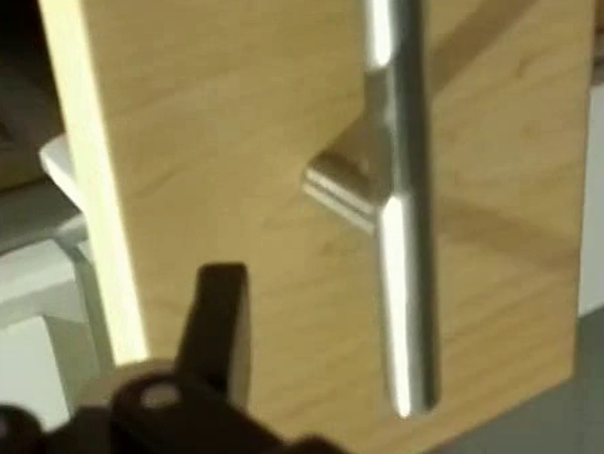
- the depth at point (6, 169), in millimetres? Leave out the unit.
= 371
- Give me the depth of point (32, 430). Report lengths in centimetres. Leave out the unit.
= 11.2
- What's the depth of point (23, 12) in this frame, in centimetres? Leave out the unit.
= 38.4
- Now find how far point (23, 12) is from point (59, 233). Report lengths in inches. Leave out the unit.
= 3.5
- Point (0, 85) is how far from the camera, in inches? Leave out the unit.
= 14.7
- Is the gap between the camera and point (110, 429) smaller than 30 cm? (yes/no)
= Yes.
